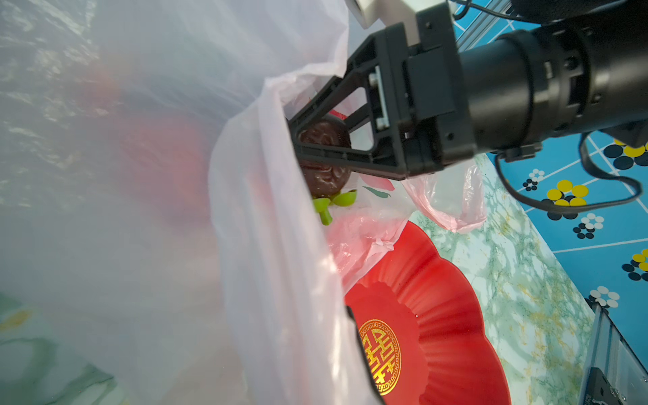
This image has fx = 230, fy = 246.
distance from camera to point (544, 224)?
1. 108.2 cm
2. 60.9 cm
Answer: 2.
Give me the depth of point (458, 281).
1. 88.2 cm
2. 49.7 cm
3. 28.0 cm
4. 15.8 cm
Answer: 3.
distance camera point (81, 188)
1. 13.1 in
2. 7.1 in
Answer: 2.
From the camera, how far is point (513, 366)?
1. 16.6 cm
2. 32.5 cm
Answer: 2.
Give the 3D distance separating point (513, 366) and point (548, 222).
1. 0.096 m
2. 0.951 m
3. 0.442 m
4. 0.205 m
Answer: 3.
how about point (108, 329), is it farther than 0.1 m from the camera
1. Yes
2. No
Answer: 1.
